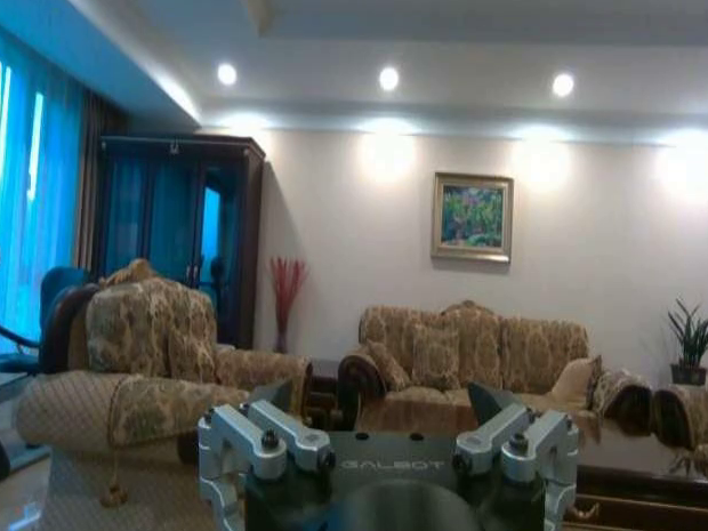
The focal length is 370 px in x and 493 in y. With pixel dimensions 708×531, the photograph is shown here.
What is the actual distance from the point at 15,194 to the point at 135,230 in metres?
0.889

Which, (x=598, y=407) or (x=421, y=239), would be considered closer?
(x=598, y=407)

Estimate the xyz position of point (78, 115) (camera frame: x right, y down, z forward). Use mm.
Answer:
(-2699, -1099, 3657)

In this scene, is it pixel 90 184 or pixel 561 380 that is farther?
pixel 90 184

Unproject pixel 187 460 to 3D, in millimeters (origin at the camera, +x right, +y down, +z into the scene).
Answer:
(-638, 562, 1429)

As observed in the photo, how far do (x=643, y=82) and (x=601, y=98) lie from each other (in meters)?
0.338

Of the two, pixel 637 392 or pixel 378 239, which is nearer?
pixel 637 392

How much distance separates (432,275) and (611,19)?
211.6 cm

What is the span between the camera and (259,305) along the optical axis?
3.911 meters

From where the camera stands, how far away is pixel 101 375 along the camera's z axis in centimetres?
158.1

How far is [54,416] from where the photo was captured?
4.881ft

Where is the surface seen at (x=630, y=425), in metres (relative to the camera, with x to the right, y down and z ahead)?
(1.837, 0.795, 2.388)

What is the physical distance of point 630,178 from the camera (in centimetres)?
362.1

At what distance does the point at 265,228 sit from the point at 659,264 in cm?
397.4

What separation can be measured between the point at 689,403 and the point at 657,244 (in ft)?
5.606

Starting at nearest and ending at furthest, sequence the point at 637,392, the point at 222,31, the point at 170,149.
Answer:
the point at 637,392
the point at 222,31
the point at 170,149

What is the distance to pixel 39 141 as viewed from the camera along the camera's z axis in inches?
131.65

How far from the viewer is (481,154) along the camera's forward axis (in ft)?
12.438

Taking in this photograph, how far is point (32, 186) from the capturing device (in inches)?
130.72

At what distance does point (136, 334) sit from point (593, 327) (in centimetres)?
383.4

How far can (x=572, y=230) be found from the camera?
143.39 inches

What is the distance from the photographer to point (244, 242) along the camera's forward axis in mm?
3633

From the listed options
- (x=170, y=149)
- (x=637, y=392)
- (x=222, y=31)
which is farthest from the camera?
(x=170, y=149)
